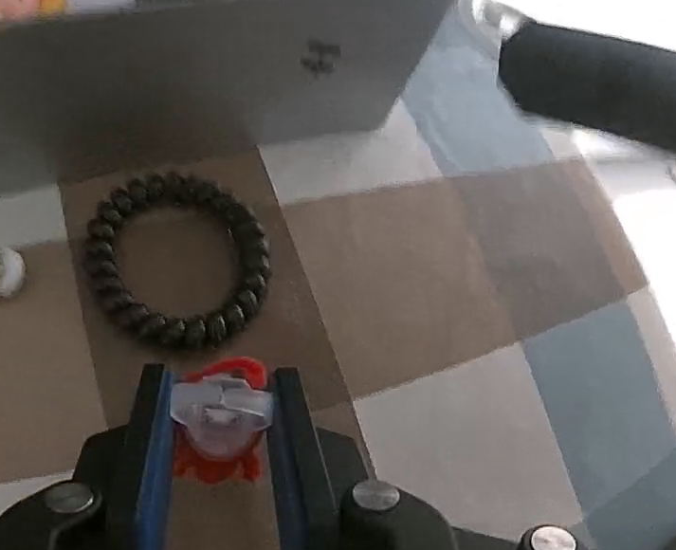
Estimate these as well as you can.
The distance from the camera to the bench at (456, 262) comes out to 19cm.
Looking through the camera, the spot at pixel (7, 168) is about 13cm away.
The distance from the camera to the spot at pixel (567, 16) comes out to 53cm.
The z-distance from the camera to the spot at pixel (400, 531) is 7cm.
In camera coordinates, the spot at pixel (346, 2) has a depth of 14cm.
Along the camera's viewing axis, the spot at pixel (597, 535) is 16cm out.
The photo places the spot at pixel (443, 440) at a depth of 16cm.
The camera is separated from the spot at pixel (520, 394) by 18cm.
